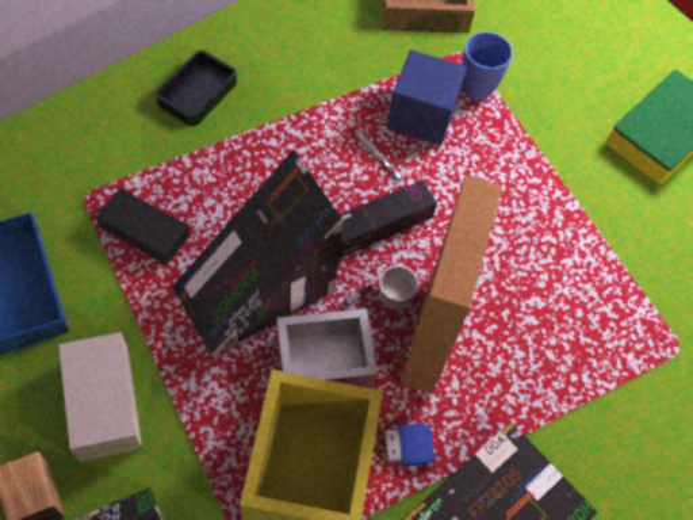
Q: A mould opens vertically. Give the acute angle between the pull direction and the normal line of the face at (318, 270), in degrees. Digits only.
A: 90
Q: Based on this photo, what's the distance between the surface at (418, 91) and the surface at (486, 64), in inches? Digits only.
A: 4.4
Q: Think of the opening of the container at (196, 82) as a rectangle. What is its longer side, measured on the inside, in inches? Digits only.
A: 2.7
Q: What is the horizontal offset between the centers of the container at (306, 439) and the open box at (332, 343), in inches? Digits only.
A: 3.8
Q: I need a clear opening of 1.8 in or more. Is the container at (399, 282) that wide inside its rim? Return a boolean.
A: False
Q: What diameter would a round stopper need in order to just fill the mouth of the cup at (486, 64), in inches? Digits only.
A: 1.8
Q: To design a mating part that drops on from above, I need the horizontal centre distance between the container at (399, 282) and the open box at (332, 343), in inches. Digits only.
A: 3.7
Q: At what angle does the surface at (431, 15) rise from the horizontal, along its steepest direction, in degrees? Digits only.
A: 88
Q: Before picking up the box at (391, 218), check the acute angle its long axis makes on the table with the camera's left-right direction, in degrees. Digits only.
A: 27
